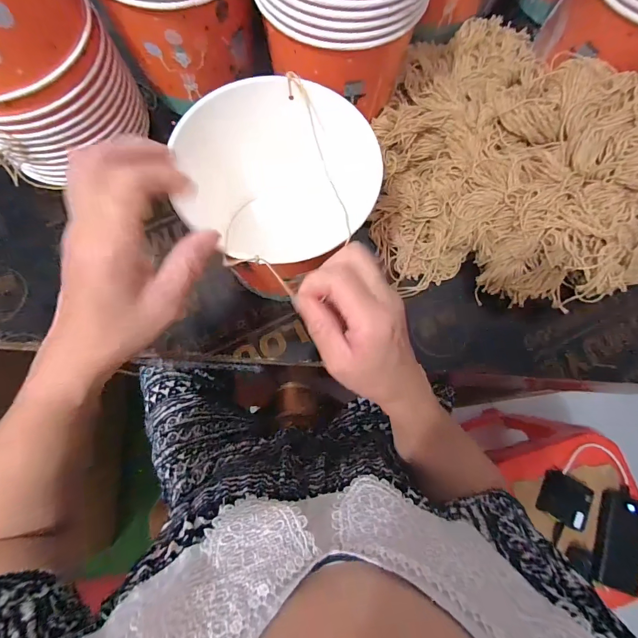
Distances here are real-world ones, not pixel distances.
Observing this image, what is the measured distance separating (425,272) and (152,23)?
1.163 ft

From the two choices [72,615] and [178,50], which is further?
[178,50]

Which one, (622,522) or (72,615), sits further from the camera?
(622,522)

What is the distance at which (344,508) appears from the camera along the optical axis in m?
0.272

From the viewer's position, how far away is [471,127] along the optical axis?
400 millimetres

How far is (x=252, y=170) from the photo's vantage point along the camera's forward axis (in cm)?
39.2

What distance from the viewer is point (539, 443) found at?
81.6cm

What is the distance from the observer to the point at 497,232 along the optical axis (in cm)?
37.3

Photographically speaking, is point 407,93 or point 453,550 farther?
point 407,93

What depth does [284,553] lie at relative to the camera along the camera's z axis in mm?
224

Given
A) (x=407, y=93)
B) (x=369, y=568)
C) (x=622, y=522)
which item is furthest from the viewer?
(x=622, y=522)

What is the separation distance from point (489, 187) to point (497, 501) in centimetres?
31.3

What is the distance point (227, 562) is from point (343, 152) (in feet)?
1.005

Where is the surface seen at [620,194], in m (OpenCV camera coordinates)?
(0.273, -0.113, 0.323)

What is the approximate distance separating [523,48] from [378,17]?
26.9cm

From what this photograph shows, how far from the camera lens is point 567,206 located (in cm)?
32.9

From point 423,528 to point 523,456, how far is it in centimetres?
70.4

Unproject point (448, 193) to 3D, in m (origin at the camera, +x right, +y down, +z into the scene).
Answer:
(0.137, -0.133, 0.380)

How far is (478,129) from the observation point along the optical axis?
0.393 metres

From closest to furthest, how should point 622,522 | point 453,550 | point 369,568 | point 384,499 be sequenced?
point 369,568 < point 453,550 < point 384,499 < point 622,522

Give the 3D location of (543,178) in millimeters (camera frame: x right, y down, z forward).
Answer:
(222, -139, 355)

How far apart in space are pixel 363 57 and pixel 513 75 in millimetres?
231

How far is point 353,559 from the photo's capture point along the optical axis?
224 millimetres
